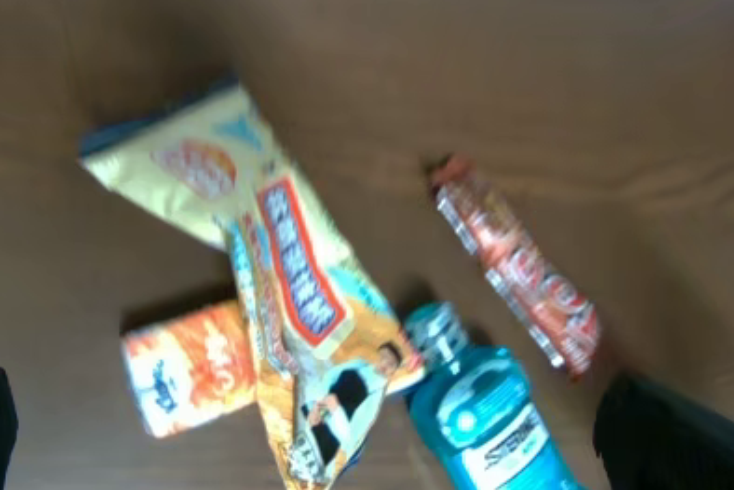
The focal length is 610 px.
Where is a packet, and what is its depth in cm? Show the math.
Pixel: (552, 310)
Edge pixels: (442, 165), (592, 360)
Size in the image = √((592 − 442)² + (360 − 165)²) = 246 px
Actual size ≈ 16.4 cm
Distance = focal length × actual size / size in the image = 610 × 16.4 / 246 = 40.7 cm
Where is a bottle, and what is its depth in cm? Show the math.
Pixel: (477, 421)
Edge pixels: (437, 455), (532, 403)
Size in the image = √((532 − 437)² + (455 − 403)²) = 108 px
Actual size ≈ 6.4 cm
Distance = focal length × actual size / size in the image = 610 × 6.4 / 108 = 36.1 cm
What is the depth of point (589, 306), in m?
0.408
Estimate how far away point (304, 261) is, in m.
0.319
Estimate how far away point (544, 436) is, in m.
0.357
